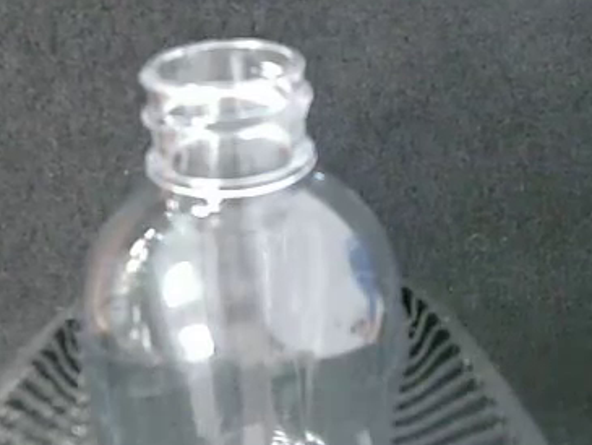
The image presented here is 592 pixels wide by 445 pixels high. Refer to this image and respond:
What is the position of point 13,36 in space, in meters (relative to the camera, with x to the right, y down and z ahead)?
(-0.075, -0.050, 0.195)

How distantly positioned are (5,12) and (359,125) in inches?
3.94

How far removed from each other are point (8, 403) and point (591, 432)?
131mm

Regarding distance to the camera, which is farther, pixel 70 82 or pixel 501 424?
pixel 70 82

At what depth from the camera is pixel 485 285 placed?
18.0 centimetres

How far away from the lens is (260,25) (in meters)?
0.194

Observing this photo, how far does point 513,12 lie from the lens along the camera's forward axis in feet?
0.635

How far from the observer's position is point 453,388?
0.106 m

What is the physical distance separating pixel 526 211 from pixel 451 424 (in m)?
0.095

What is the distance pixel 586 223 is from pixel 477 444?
10.3cm

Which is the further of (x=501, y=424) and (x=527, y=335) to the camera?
(x=527, y=335)

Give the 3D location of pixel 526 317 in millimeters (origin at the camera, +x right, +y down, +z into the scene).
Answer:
(55, 23, 178)

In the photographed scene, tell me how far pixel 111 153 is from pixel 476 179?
93 millimetres

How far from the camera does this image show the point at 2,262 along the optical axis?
0.600ft

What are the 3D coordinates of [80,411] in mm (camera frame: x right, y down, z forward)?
(-31, 27, 107)

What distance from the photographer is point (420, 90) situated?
19.0 cm

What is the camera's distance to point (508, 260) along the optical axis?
0.181 m

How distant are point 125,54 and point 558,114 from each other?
0.372 ft

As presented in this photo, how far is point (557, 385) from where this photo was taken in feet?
0.575

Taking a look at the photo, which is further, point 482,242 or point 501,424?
point 482,242

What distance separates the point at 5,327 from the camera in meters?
0.180
